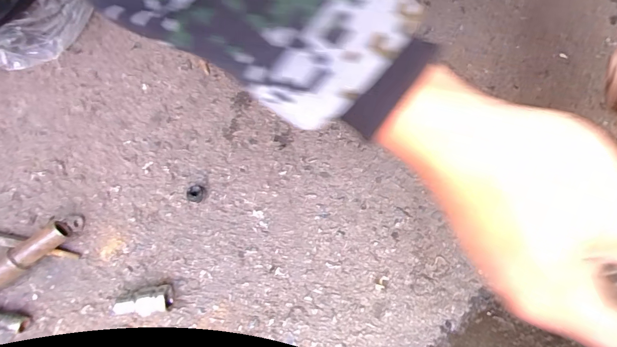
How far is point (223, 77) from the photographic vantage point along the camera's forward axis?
37.3 cm

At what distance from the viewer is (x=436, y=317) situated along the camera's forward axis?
0.939ft

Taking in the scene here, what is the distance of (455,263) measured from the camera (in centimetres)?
30.2

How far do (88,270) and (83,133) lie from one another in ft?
0.43

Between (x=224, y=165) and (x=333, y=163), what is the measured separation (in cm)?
10.1

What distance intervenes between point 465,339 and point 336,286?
0.349 feet

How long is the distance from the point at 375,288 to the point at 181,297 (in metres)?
0.16

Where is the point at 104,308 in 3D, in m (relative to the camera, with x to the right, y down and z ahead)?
(-0.162, 0.107, 0.287)

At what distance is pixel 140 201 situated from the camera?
322mm

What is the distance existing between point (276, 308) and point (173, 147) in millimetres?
177

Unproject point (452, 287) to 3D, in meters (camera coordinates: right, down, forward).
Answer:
(0.117, 0.093, 0.295)

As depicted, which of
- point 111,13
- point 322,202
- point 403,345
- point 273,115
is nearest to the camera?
point 111,13

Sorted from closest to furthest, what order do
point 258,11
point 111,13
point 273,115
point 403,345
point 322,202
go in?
point 258,11 → point 111,13 → point 403,345 → point 322,202 → point 273,115

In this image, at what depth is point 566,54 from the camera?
38.2cm

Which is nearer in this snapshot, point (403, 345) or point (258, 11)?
point (258, 11)

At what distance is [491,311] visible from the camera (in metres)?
0.29

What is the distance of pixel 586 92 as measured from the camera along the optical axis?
1.201 ft

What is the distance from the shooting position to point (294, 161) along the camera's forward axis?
1.109 ft

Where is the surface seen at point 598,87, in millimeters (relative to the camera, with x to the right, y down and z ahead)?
(291, -87, 364)

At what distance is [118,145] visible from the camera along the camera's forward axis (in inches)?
13.51

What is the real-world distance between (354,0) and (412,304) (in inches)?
9.33

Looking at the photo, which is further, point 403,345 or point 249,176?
point 249,176

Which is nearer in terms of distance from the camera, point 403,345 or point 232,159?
point 403,345
